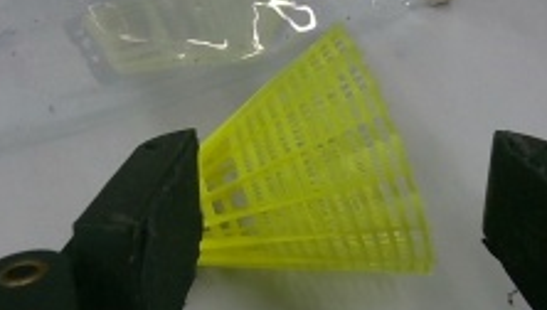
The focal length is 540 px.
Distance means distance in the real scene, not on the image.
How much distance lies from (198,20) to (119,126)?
5.0 centimetres

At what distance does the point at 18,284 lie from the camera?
0.214ft

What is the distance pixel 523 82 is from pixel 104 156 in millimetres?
144

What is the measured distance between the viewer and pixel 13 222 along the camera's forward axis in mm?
148

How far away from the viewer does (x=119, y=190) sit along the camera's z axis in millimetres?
79

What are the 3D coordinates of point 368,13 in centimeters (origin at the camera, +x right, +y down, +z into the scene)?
(3.6, -5.3, 19.7)

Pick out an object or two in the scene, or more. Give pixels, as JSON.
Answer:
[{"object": "skirt", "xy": [321, 180]}]

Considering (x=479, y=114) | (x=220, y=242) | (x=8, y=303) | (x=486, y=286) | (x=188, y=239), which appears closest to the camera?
(x=8, y=303)

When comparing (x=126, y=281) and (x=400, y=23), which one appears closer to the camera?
(x=126, y=281)

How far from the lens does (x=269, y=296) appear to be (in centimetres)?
14.2

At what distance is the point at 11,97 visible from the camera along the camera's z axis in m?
0.168

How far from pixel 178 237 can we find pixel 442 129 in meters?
0.116

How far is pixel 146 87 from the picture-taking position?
173 mm

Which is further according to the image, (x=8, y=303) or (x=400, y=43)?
(x=400, y=43)

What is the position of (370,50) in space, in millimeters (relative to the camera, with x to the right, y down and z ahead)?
(35, -37, 188)

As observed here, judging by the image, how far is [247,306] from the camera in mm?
141

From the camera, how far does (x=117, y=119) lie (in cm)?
16.7

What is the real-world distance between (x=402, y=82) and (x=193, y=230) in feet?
0.376
